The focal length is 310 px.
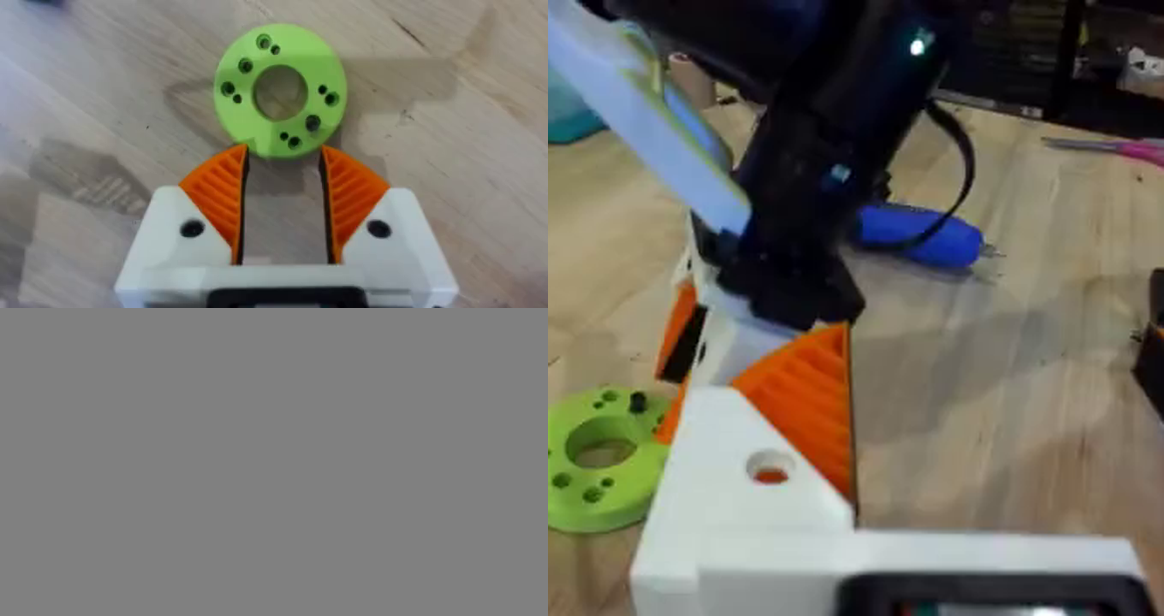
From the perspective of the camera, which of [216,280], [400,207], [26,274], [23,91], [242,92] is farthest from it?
[26,274]

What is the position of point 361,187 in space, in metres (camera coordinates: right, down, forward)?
(0.046, 0.021, 0.171)

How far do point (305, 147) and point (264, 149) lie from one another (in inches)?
1.07

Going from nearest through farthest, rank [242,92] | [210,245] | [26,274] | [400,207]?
[210,245] → [400,207] → [242,92] → [26,274]

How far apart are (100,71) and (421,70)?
228mm

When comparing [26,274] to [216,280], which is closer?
[216,280]

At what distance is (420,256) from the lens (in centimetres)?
12.6

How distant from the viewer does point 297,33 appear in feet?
0.654

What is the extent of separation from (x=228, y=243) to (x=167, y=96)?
13.2 cm

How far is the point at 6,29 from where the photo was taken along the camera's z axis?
21.9 cm

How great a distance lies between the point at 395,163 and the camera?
9.21 inches

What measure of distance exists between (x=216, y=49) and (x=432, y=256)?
7.13 inches

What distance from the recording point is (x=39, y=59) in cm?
22.3

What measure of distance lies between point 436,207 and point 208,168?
176 mm

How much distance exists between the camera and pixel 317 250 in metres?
0.247

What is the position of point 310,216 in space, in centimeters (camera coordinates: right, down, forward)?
(2.5, 5.1, 24.2)

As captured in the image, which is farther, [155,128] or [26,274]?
[26,274]

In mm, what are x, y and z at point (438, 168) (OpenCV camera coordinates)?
(120, 14, 234)

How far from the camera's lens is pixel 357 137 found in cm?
23.1

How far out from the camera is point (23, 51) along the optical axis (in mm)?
222

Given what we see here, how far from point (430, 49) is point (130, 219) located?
0.844 feet

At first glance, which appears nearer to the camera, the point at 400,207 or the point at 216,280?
the point at 216,280

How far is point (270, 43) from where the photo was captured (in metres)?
0.206
